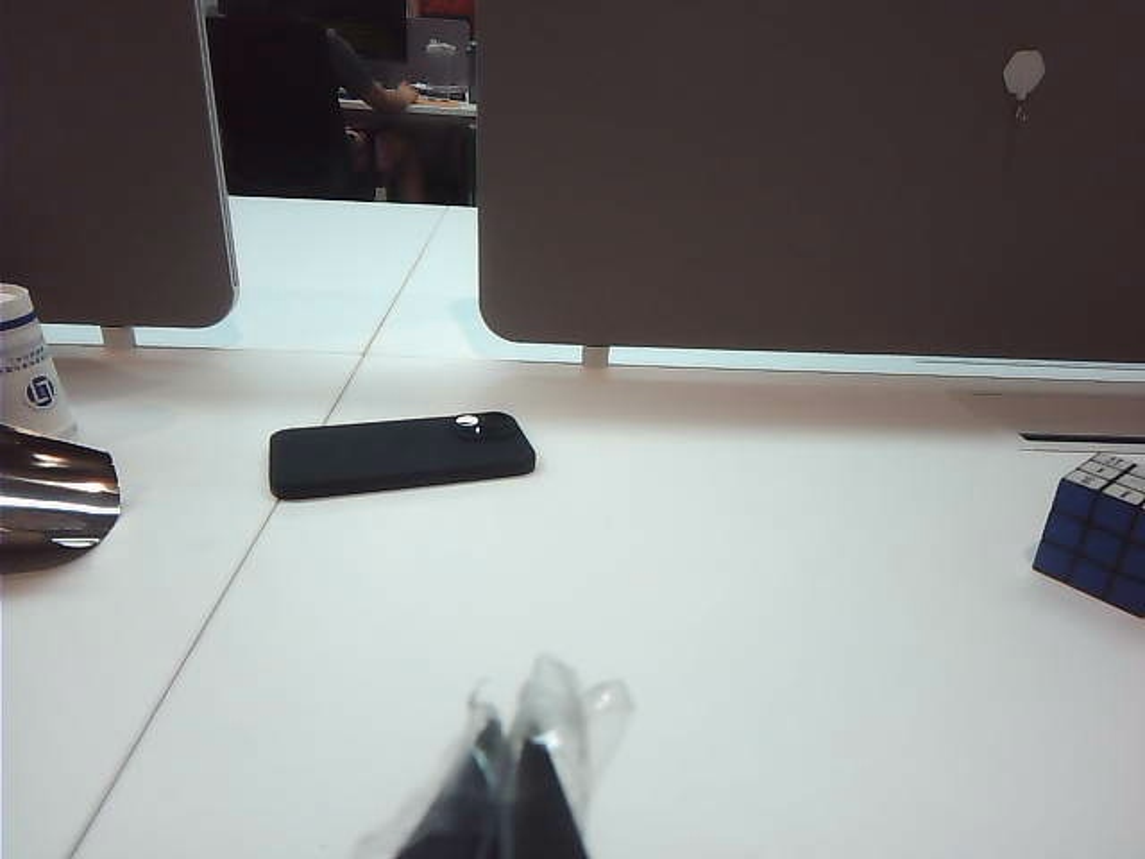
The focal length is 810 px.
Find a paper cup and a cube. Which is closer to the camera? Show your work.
Paper cup: at (27, 367), depth ≈ 49.4 cm
Cube: at (1101, 534), depth ≈ 42.3 cm
Compare the depths: 42.3 < 49.4
Answer: cube
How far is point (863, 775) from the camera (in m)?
0.317
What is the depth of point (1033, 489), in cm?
54.5
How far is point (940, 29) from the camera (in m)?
0.600
